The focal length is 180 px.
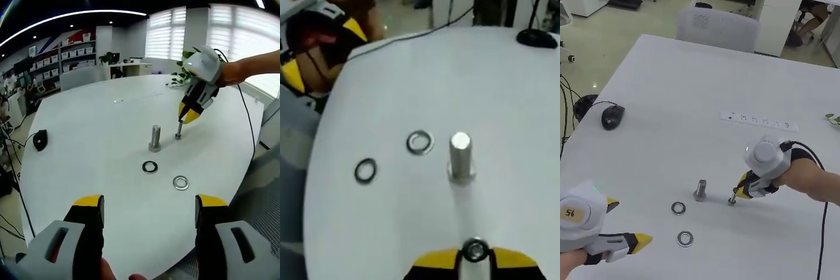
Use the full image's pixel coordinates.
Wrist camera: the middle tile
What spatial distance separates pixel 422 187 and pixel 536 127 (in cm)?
17.4

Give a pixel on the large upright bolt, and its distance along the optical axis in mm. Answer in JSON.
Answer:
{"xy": [459, 154], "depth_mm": 152}

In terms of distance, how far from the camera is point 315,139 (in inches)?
11.55

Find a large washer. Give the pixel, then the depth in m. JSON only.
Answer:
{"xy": [419, 142], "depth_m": 0.237}

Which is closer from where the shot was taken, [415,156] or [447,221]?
[447,221]

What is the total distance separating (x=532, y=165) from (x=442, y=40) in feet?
1.129

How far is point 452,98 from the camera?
27.1cm

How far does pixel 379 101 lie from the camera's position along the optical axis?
0.986 ft

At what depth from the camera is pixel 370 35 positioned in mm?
707

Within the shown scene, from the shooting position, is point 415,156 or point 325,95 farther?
point 325,95

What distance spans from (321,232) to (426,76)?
0.950 feet

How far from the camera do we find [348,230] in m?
0.194

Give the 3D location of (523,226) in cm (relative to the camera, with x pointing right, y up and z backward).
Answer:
(10.4, -9.0, -15.3)

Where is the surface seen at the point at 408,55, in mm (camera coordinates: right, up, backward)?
(-34, 182, -369)

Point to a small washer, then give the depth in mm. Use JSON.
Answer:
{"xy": [476, 250], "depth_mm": 108}

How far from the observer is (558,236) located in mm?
135

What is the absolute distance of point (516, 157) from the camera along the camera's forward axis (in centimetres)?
19.8

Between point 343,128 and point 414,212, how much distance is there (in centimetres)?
18.3

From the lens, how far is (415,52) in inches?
14.63

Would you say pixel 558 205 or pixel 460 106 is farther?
pixel 460 106
